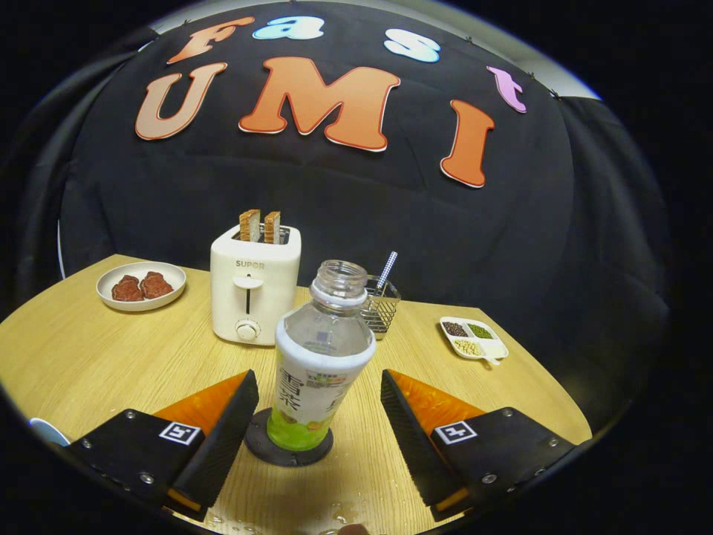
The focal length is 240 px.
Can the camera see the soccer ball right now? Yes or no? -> no
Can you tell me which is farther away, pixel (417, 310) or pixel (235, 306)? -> pixel (417, 310)
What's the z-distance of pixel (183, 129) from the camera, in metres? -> 0.393m
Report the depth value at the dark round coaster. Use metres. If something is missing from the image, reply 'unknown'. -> 0.141m
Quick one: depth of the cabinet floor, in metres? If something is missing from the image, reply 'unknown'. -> unknown
